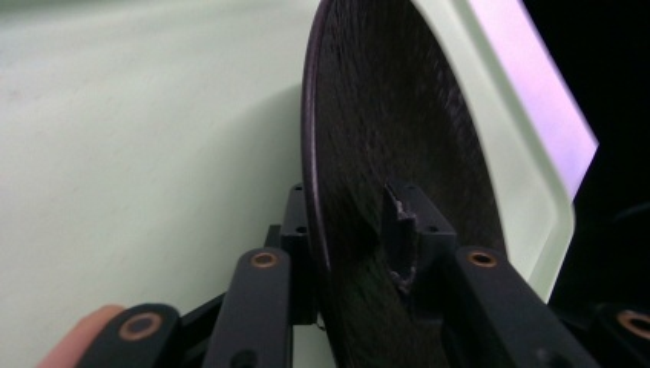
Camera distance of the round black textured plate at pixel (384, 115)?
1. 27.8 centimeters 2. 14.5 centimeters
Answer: 2
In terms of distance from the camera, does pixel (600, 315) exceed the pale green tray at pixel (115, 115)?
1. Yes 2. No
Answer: 2
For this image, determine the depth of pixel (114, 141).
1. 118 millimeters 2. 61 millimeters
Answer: 1
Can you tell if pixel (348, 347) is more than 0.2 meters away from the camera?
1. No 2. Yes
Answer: 1
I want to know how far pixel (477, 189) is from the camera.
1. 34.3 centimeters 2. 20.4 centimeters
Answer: 2
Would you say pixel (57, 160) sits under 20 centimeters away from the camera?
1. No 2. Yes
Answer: 2
